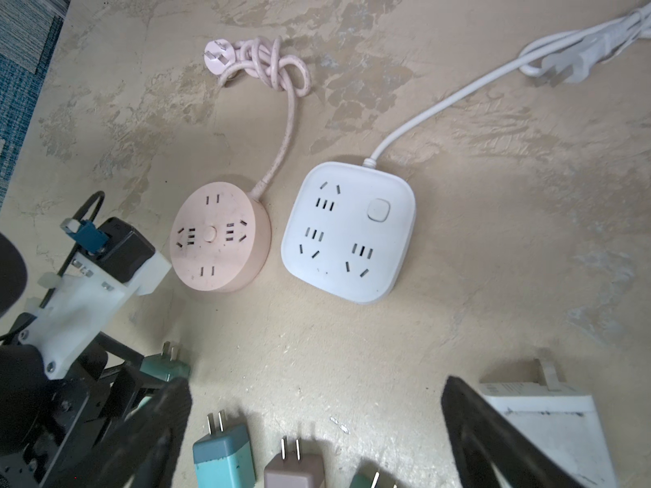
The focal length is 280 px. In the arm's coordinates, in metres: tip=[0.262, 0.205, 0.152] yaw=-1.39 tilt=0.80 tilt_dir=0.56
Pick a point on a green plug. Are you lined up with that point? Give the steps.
Green plug: at (165, 365)
Going straight down, the gripper lands at: (376, 352)
Offset right in the image ~ -0.198 m
Offset up in the image ~ -0.014 m
Image right, in the arm's axes = (cos(yaw), sin(yaw)) = (cos(-1.39), sin(-1.39)) = (0.180, -0.984)
Image up, in the arm's axes = (-sin(yaw), cos(yaw)) = (0.984, 0.180)
Move = offset right * image right + offset up * image up = -0.198 * (0.180, -0.984) + (-0.014) * (0.984, 0.180) = (-0.049, 0.192) m
New position = tip + move = (0.262, 0.205) + (-0.049, 0.192) = (0.213, 0.397) m
Length of the move = sqrt((-0.049)**2 + 0.192**2) = 0.198 m
Lined up (within 0.02 m)? 0.198 >= 0.02, so no
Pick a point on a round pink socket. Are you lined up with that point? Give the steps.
Round pink socket: at (220, 236)
Going straight down, the gripper lands at: (376, 352)
Offset right in the image ~ -0.133 m
Offset up in the image ~ 0.095 m
Image right, in the arm's axes = (cos(yaw), sin(yaw)) = (cos(-1.39), sin(-1.39)) = (0.180, -0.984)
Image up, in the arm's axes = (-sin(yaw), cos(yaw)) = (0.984, 0.180)
Move = offset right * image right + offset up * image up = -0.133 * (0.180, -0.984) + 0.095 * (0.984, 0.180) = (0.070, 0.148) m
New position = tip + move = (0.262, 0.205) + (0.070, 0.148) = (0.332, 0.353) m
Length of the move = sqrt(0.070**2 + 0.148**2) = 0.164 m
Lined up (within 0.02 m)? 0.164 >= 0.02, so no
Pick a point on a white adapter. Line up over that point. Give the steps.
White adapter: at (543, 406)
Going straight down, the gripper lands at: (376, 352)
Offset right in the image ~ 0.097 m
Offset up in the image ~ -0.021 m
Image right, in the arm's axes = (cos(yaw), sin(yaw)) = (cos(-1.39), sin(-1.39)) = (0.180, -0.984)
Image up, in the arm's axes = (-sin(yaw), cos(yaw)) = (0.984, 0.180)
Move = offset right * image right + offset up * image up = 0.097 * (0.180, -0.984) + (-0.021) * (0.984, 0.180) = (-0.003, -0.099) m
New position = tip + move = (0.262, 0.205) + (-0.003, -0.099) = (0.259, 0.106) m
Length of the move = sqrt((-0.003)**2 + (-0.099)**2) = 0.099 m
Lined up before the move (within 0.02 m)? 0.099 >= 0.02, so no
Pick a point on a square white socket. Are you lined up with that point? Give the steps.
Square white socket: at (347, 232)
Going straight down, the gripper lands at: (376, 352)
Offset right in the image ~ -0.012 m
Offset up in the image ~ 0.087 m
Image right, in the arm's axes = (cos(yaw), sin(yaw)) = (cos(-1.39), sin(-1.39)) = (0.180, -0.984)
Image up, in the arm's axes = (-sin(yaw), cos(yaw)) = (0.984, 0.180)
Move = offset right * image right + offset up * image up = -0.012 * (0.180, -0.984) + 0.087 * (0.984, 0.180) = (0.083, 0.027) m
New position = tip + move = (0.262, 0.205) + (0.083, 0.027) = (0.345, 0.232) m
Length of the move = sqrt(0.083**2 + 0.027**2) = 0.087 m
Lined up (within 0.02 m)? 0.087 >= 0.02, so no
